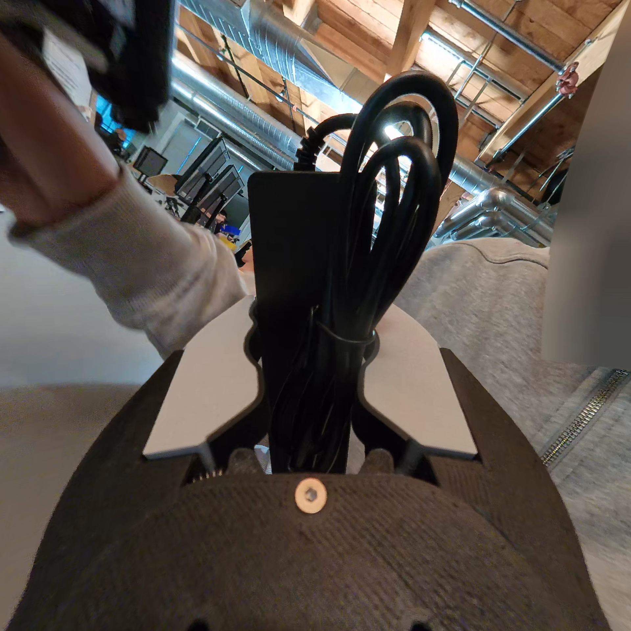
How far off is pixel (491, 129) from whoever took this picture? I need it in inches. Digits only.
112.3
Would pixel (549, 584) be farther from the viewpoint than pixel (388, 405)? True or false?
False.
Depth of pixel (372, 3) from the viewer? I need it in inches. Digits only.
97.9
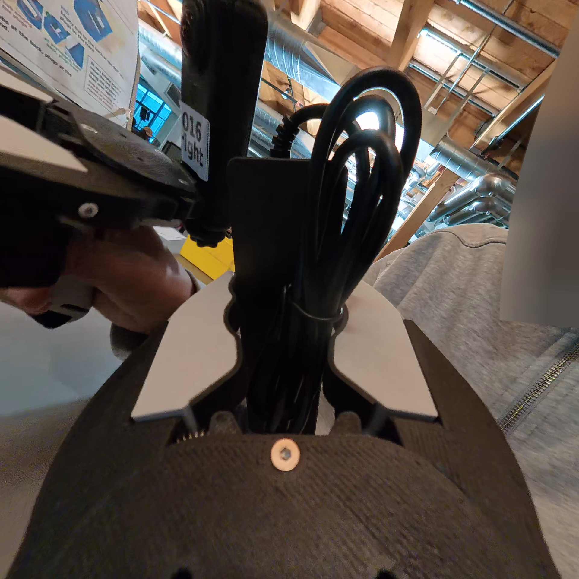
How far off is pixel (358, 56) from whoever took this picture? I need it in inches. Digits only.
116.3
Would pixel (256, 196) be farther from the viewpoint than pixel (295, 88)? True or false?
False.
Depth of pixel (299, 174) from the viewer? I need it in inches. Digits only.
3.5
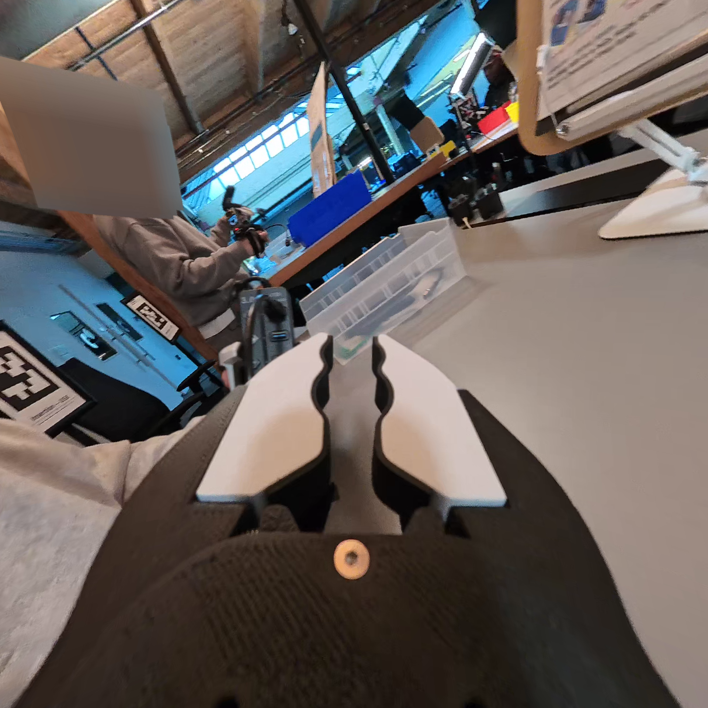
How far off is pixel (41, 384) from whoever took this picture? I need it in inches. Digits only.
30.6
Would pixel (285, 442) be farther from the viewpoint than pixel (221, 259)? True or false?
False.
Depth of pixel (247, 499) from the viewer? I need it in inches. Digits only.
2.5
